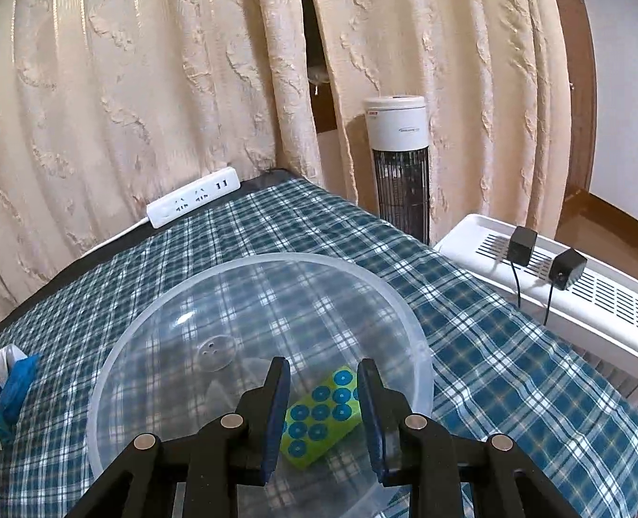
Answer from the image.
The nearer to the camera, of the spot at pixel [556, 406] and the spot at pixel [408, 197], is the spot at pixel [556, 406].
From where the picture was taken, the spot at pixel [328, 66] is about 45.3 cm away.
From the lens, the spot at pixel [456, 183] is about 74.5 cm away.
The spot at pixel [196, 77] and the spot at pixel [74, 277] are 42.7 cm apart.
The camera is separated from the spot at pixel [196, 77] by 39.5 cm.
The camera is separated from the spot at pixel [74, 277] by 42.0 cm.
